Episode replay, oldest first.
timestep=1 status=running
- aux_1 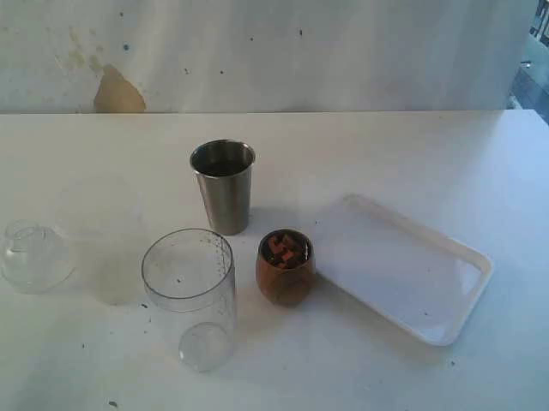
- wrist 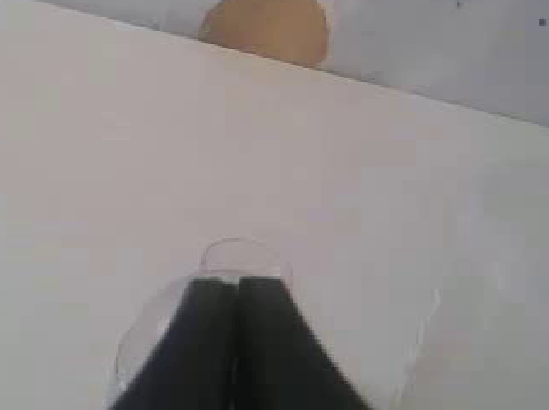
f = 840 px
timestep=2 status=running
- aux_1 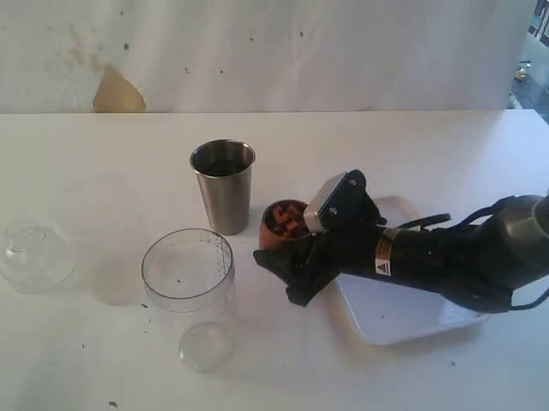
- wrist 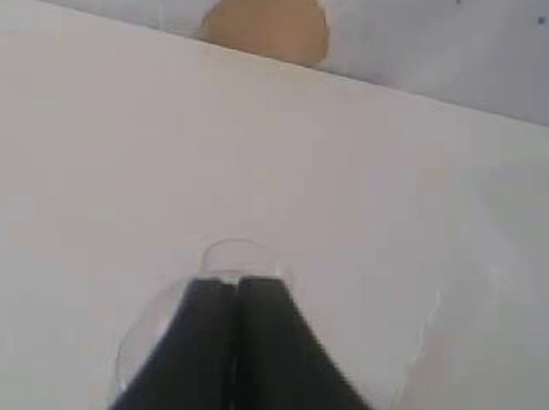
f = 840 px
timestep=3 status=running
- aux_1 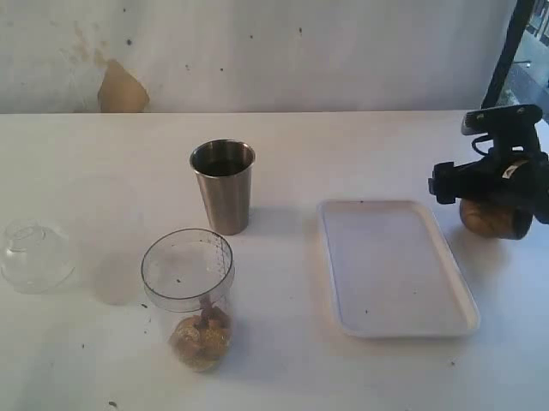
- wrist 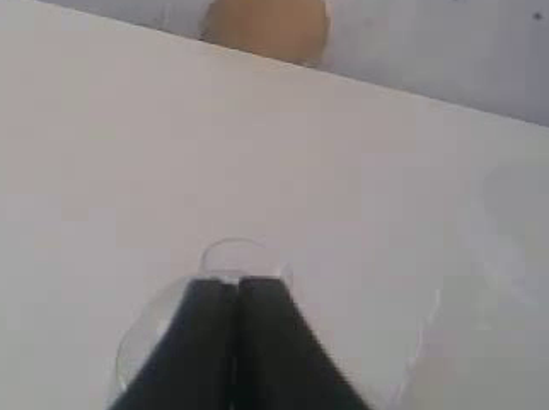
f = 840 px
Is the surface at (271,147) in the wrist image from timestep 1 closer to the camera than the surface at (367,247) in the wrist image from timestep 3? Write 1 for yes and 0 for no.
0
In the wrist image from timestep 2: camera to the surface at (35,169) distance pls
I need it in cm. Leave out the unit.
47.8
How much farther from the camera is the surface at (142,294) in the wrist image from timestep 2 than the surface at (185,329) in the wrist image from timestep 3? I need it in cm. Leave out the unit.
31.4
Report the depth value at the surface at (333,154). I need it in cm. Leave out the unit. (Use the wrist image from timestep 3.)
58.3
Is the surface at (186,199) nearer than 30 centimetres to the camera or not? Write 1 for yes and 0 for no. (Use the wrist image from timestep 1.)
0
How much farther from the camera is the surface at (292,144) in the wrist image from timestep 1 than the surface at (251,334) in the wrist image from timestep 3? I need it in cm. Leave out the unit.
48.7
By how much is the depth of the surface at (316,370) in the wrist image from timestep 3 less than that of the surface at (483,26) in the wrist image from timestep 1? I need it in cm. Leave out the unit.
59.1
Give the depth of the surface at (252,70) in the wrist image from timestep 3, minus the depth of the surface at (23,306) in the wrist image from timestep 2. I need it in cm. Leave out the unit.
28.1
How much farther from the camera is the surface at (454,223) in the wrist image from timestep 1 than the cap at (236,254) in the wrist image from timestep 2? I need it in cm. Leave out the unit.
8.8
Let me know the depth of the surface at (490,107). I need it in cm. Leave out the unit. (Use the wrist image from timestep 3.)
73.2
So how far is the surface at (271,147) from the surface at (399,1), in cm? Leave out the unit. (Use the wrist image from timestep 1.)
19.2
